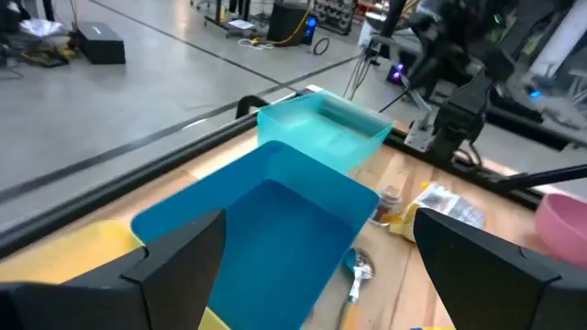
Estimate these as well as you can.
### From the wrist camera view, is the yellow tray near 66,257 on the gripper's left side?
A. Yes B. No
A

### I'd like the distance from the camera to the blue bin near 298,207.
A. 59.5 in B. 17.8 in C. 32.5 in D. 9.7 in
B

### Left/right offset of the blue bin near 298,207 with respect to the end effector?
left: 0.3 in

### How much higher or lower than the tool line is the yellow tray near 66,257, as seen by the wrist camera?
A. down: 4.0 in B. up: 4.0 in
A

